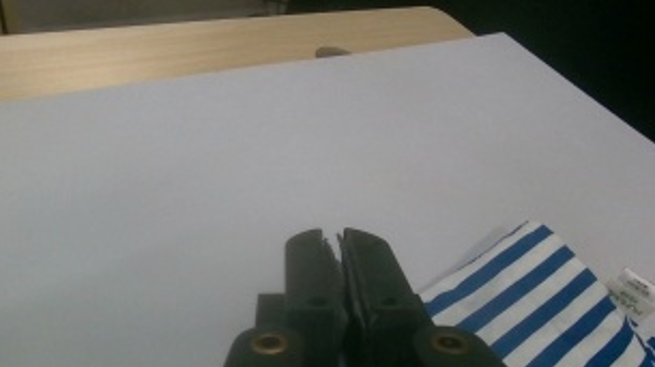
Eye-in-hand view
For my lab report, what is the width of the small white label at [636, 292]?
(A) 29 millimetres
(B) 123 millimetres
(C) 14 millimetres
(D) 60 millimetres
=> (A) 29 millimetres
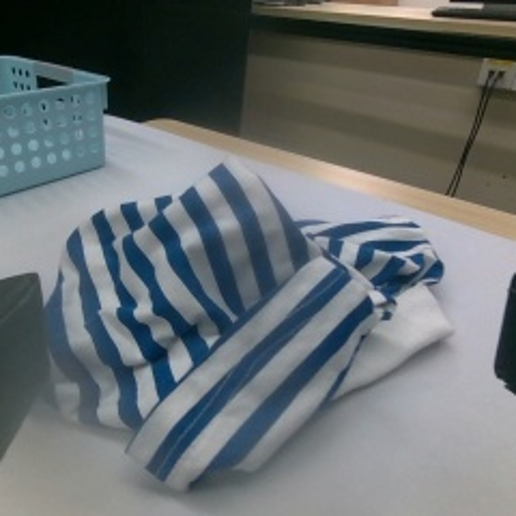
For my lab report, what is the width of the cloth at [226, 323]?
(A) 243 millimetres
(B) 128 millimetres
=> (B) 128 millimetres
